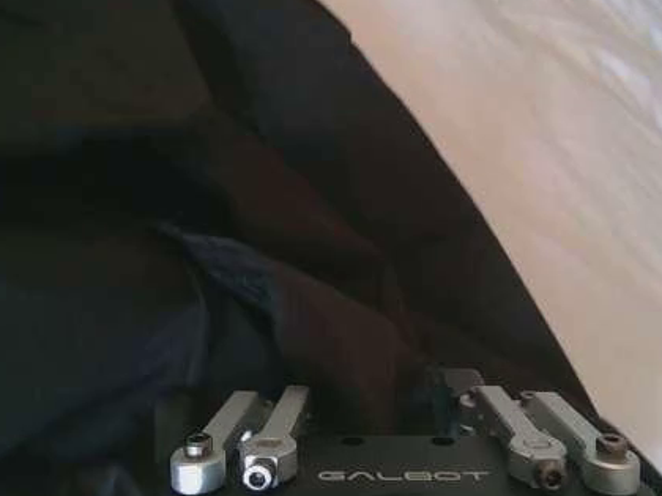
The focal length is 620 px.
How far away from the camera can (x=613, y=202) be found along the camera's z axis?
52.4 centimetres

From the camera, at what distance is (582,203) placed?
0.495m

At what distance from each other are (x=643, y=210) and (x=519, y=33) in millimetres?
228

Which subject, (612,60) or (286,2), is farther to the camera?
(612,60)

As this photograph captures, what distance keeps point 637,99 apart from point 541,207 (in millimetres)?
317

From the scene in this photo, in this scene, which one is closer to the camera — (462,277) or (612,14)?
(462,277)

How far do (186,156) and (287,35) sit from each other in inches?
4.77

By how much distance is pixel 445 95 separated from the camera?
0.501m

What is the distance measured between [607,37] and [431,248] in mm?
583

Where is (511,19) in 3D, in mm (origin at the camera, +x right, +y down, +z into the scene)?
(194, -246, 652)

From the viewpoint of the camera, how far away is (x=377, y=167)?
0.333 meters

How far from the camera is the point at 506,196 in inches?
17.78

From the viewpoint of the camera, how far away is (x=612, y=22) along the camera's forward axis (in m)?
0.828

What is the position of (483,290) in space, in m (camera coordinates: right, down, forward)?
(0.080, 0.022, 0.323)

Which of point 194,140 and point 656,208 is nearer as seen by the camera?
point 194,140

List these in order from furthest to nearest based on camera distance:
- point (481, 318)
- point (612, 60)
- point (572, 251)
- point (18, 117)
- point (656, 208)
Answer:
1. point (612, 60)
2. point (656, 208)
3. point (572, 251)
4. point (481, 318)
5. point (18, 117)

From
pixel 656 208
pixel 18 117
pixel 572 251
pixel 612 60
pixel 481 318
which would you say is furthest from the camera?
pixel 612 60

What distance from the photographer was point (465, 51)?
21.89 inches

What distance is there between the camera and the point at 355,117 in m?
0.333

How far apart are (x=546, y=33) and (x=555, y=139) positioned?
19.9 centimetres

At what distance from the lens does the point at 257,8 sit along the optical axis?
0.330 meters

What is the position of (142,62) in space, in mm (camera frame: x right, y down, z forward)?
(-78, -77, 258)

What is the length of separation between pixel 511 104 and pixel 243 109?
0.982ft
